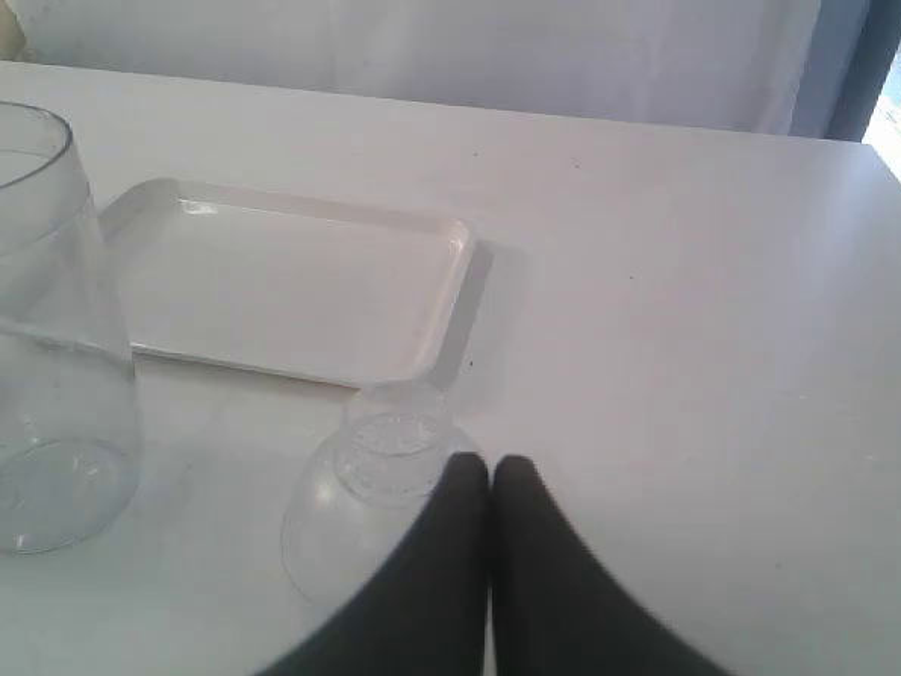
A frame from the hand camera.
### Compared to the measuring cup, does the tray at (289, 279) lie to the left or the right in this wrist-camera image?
right

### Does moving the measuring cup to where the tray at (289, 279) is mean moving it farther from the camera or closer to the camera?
farther

